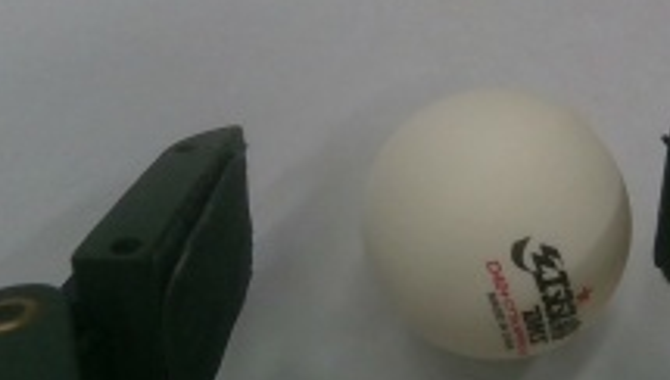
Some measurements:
I'm wondering how far the white ping-pong ball near (497, 222) is from the point at (665, 372). Report lengths in inches.

2.5 inches

I'm wondering how far the point at (472, 141) is from the point at (275, 188). Report lengths in inches.

2.3 inches

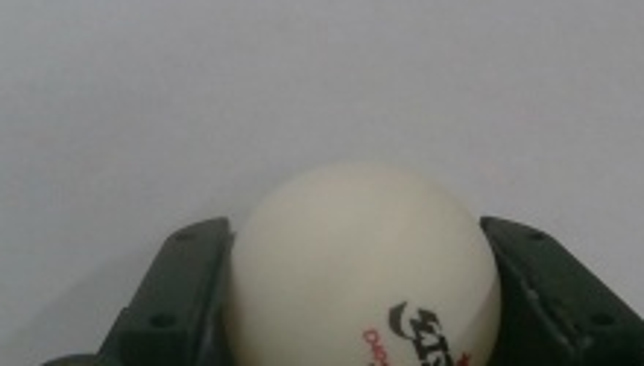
I'm wondering how far the white ball near (361, 297) is from the point at (54, 253). Report lengths in inches.

2.6 inches

I'm wondering how far the point at (162, 92) is from the point at (4, 147). Report lengths in inches.

1.3 inches

